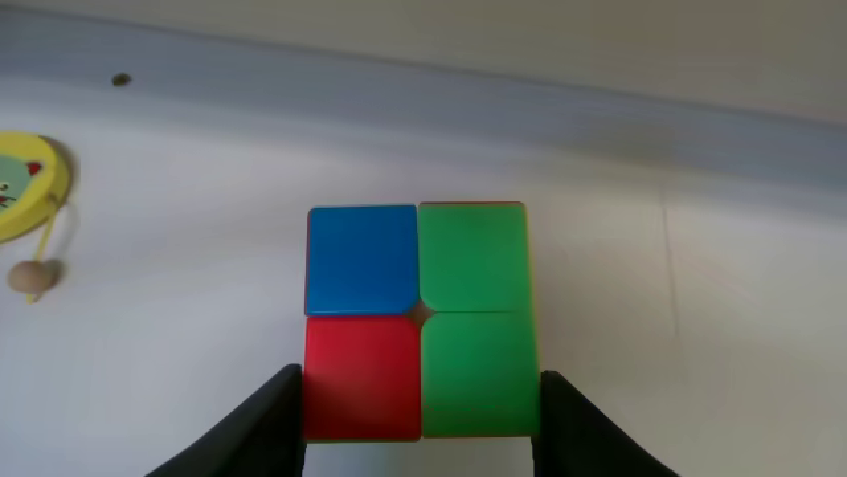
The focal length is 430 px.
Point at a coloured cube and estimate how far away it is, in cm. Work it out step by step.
Position in the image: (363, 237)
Edge pixels: (307, 261), (417, 261)
Span in the image = 417 - 307 = 110 px
True span ≈ 2.3 cm
Distance from the camera = focal length · true span / span in the image = 430 · 2.3 / 110 = 9.0 cm
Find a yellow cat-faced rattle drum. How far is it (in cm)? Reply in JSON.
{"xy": [33, 164], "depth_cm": 17.4}
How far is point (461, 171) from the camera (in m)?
0.198
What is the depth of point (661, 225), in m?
0.195
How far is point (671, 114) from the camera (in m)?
0.223
